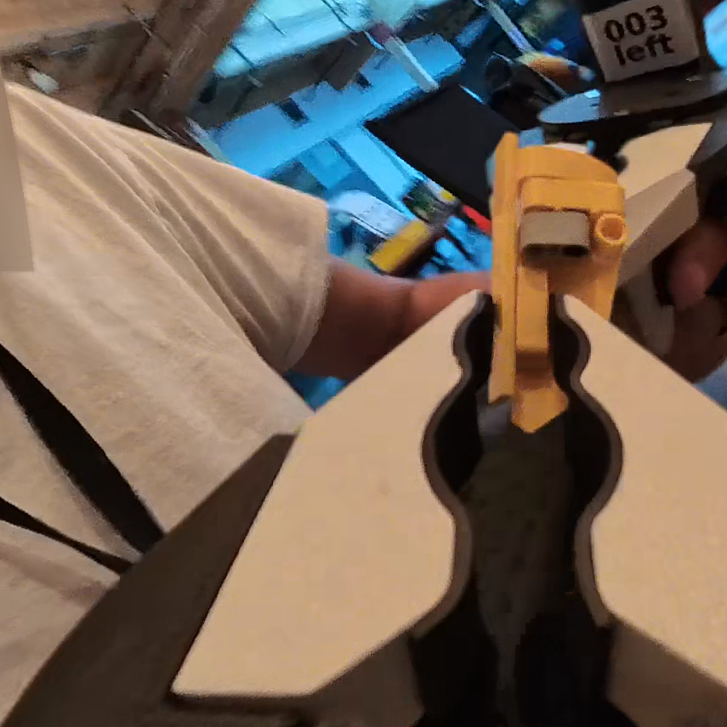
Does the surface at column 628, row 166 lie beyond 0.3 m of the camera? Nope.
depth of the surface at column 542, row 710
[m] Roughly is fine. 0.21
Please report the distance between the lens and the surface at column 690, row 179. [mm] 170
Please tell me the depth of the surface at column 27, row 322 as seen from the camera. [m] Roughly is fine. 0.34
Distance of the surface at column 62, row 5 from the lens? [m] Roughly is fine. 4.98
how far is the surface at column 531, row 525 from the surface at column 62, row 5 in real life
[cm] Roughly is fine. 554
